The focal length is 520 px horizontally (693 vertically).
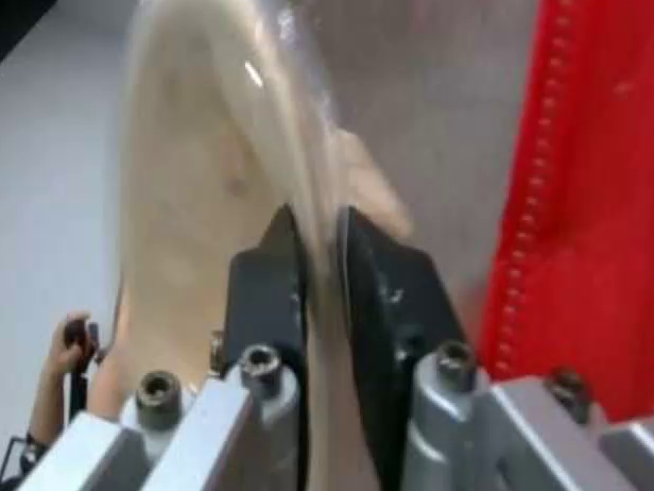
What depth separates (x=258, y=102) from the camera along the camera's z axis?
147mm

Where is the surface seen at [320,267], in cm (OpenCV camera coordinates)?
(-0.2, 0.4, 13.4)

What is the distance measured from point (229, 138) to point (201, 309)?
0.05m

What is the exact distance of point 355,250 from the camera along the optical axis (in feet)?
0.41

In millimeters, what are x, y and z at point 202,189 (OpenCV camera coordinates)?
(-46, -15, 186)

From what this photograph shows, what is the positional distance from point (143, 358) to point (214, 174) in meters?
0.06

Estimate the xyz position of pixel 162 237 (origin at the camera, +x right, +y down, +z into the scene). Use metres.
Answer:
(-0.063, -0.002, 0.194)

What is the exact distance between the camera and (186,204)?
189 millimetres

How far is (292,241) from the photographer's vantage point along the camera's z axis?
127 mm

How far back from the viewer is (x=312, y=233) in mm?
134

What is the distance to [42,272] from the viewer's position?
3396 mm

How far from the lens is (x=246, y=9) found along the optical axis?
141 millimetres

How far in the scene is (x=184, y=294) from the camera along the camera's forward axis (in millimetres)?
195

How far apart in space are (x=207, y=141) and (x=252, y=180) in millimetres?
19

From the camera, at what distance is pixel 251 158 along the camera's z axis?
6.82 inches
